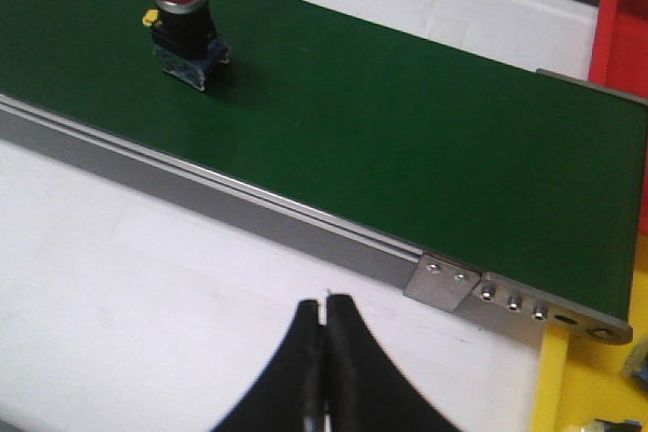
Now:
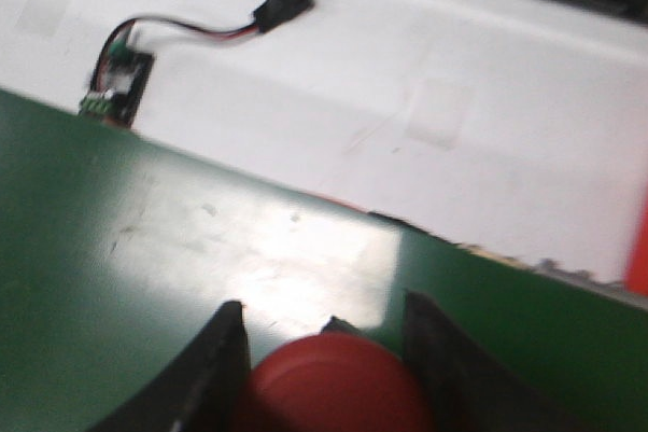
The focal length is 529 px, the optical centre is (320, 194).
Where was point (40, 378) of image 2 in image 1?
[201, 117]
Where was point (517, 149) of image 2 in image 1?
[498, 56]
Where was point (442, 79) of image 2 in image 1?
[446, 16]
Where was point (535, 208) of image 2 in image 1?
hidden
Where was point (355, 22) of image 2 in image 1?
out of view
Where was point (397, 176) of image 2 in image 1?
hidden
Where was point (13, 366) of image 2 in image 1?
[180, 110]
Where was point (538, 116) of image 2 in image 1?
[510, 40]
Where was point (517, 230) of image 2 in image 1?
hidden
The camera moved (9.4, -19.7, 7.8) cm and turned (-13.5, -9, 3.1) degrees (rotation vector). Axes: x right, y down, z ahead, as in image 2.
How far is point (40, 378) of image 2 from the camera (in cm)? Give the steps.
In image 1: (201, 117)
Lens distortion: small
Without the rotation = (201, 117) rotated by (13.5, 9, -3.1) degrees = (274, -9)
Parallax in y = -9 - 378 = -387 px
Pixels from centre = -9 - 194 = -203 px
Depth = (focal length * move down - pixels from centre * move ahead) / parallax = (529 * (-19.7) - (-203) * 7.8) / (-387) = (-10421.3 - (-1583.4)) / (-387) = -8837.9 / (-387) = 22.8 cm
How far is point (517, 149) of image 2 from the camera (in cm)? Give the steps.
In image 1: (498, 56)
Lens distortion: small
Without the rotation = (498, 56) rotated by (13.5, 9, -3.1) degrees = (609, -120)
Parallax in y = -120 - 149 = -269 px
Pixels from centre = -120 - 194 = -314 px
Depth = (focal length * move down - pixels from centre * move ahead) / parallax = (529 * (-19.7) - (-314) * 7.8) / (-269) = (-10421.3 - (-2449.2)) / (-269) = -7972.1 / (-269) = 29.6 cm
